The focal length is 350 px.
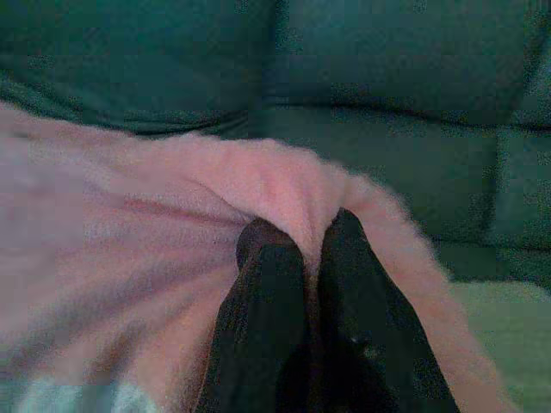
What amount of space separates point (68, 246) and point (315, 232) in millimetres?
74

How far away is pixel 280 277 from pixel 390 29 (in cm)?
60.2

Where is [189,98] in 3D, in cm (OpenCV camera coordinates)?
(-14.2, -17.3, 57.2)

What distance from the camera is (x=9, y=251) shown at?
10.3 cm

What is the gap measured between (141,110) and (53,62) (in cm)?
14.2

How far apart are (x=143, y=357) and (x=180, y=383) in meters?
0.01

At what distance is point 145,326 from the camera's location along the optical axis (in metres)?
0.08

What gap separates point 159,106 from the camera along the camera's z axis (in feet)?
1.85

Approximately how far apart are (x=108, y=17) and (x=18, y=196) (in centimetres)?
49.4

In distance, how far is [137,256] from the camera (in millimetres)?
98

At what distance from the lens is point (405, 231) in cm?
12.8

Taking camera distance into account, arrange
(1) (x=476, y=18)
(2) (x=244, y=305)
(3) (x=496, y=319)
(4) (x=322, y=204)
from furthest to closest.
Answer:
(1) (x=476, y=18) → (3) (x=496, y=319) → (4) (x=322, y=204) → (2) (x=244, y=305)

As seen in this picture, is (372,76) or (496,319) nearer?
(496,319)

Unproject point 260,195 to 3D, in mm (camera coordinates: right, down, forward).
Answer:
(-4, -2, 94)

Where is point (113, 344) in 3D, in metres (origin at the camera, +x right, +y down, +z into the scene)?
(-0.038, 0.033, 0.080)

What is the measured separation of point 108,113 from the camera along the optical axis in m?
0.56

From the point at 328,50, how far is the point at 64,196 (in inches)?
21.74

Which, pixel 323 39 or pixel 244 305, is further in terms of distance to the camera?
pixel 323 39

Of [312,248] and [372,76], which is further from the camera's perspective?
[372,76]

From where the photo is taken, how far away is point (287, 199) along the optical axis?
0.289ft

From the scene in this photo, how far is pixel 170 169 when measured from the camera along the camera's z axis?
0.397 ft

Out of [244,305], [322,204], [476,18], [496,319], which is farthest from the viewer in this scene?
[476,18]

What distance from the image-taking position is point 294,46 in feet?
1.91
